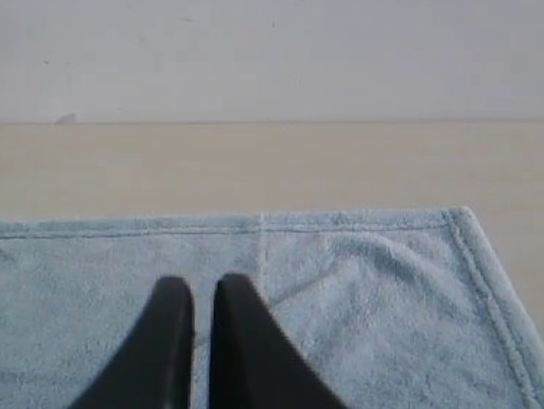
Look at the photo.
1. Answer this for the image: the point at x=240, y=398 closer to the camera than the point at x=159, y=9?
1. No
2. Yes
2
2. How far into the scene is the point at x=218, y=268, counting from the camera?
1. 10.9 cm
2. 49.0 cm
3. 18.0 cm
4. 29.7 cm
2
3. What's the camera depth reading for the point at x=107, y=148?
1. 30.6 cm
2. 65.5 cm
2
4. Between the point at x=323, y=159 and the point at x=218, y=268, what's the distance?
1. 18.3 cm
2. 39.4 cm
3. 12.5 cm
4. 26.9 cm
1
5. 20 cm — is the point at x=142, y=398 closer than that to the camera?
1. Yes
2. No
1
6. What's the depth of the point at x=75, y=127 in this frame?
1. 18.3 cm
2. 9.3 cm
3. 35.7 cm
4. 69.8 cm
4
